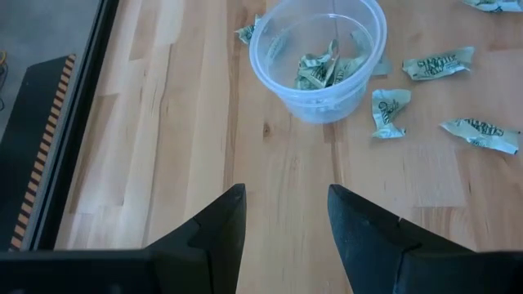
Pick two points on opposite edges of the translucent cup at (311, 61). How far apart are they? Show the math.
True size ≈ 9.6 cm
Edges: (251, 61), (377, 61)
Size in the image = 377 - 251 = 126 px
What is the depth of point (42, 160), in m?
1.59
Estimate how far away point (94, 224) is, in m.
0.32
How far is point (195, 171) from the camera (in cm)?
29.9
